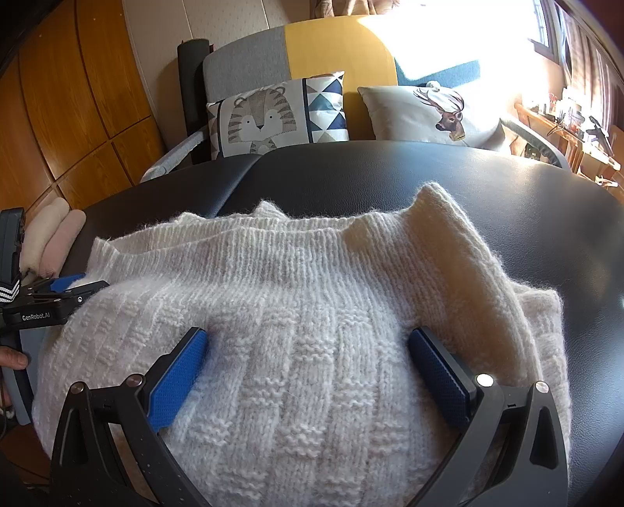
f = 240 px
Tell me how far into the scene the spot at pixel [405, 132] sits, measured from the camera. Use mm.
582 mm.
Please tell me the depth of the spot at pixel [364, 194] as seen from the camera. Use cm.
The depth is 23.8 cm.
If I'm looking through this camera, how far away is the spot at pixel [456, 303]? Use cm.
Its depth is about 10.6 cm.
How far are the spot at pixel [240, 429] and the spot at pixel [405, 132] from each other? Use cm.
Looks like 73.6 cm.
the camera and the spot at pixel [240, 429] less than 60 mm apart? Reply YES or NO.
NO
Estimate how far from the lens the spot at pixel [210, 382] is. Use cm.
Its depth is about 9.7 cm.
